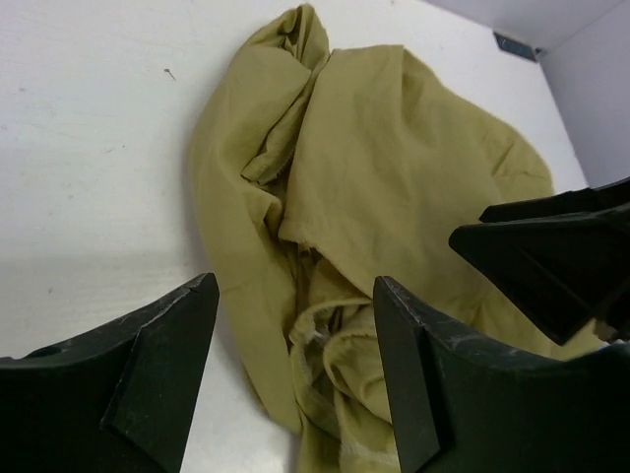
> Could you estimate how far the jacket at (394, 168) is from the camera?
0.27 m
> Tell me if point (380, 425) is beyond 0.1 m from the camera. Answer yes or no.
yes
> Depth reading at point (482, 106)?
0.50 m
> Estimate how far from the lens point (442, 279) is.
0.28 m
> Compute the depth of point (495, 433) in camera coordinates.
0.06 m
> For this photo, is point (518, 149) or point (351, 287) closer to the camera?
point (351, 287)
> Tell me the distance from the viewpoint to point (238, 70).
0.27 m
